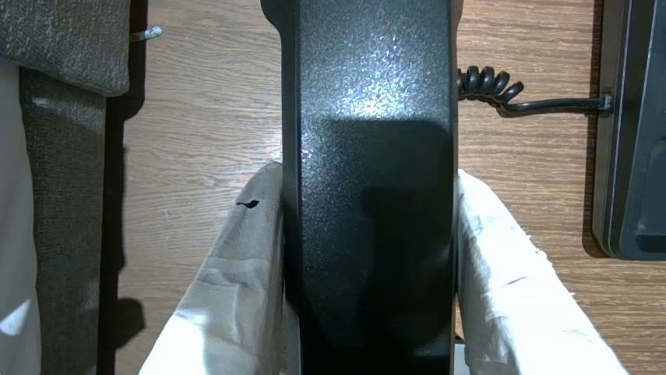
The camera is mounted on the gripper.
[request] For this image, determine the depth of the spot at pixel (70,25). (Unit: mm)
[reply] 535 millimeters
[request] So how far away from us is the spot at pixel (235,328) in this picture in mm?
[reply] 65 millimeters
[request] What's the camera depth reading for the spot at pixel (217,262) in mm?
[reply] 77 millimeters
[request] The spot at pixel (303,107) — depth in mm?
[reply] 86 millimeters
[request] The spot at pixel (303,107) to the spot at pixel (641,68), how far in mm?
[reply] 229 millimeters
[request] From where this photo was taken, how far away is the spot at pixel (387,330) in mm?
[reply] 87 millimeters
